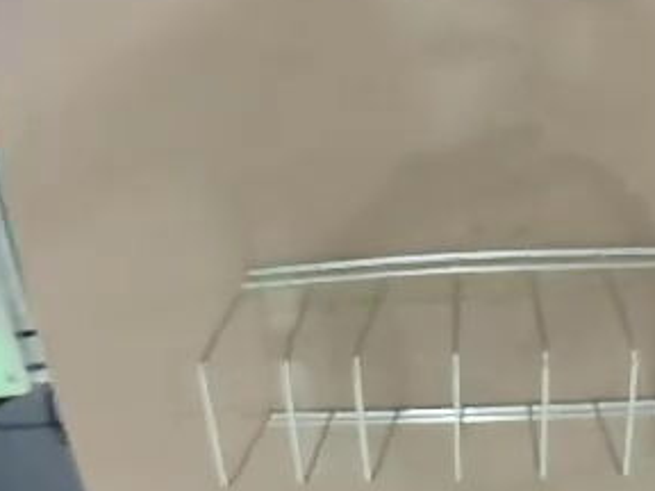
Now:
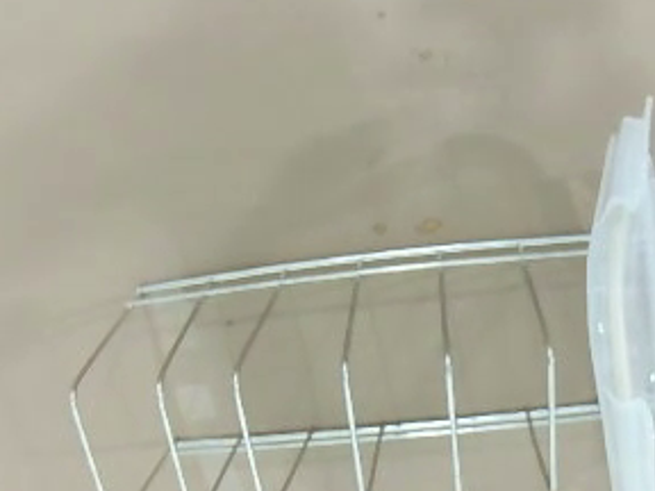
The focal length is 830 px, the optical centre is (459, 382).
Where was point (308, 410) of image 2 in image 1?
[400, 390]
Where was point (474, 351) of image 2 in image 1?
[555, 345]
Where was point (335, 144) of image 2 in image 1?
[445, 152]
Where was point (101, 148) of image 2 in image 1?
[224, 140]
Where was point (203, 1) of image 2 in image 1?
[332, 12]
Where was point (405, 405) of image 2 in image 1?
[489, 391]
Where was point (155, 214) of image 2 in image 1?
[272, 204]
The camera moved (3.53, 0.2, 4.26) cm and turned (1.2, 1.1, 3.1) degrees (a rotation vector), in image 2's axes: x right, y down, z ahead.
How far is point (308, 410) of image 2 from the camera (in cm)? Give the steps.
Same point in image 1: (400, 390)
Lens distortion: small
With the camera's turn undone = (400, 390) rotated by (-1.2, -1.1, -3.1) degrees = (385, 411)
Parallax in x = 385 - 308 = 77 px
Pixels from centre = 385 - 459 = -74 px
Depth = (focal length * move right - pixels from centre * move ahead) / parallax = (830 * 3.53 - (-74) * 4.26) / 77 = (2929.9 - (-315.24)) / 77 = 3245.14 / 77 = 42.1 cm
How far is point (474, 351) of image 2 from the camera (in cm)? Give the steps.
Same point in image 1: (555, 345)
Lens distortion: small
With the camera's turn undone = (555, 345) rotated by (-1.2, -1.1, -3.1) degrees = (537, 358)
Parallax in x = 537 - 474 = 63 px
Pixels from centre = 537 - 459 = 78 px
Depth = (focal length * move right - pixels from centre * move ahead) / parallax = (830 * 3.53 - 78 * 4.26) / 63 = (2929.9 - 332.28) / 63 = 2597.62 / 63 = 41.2 cm
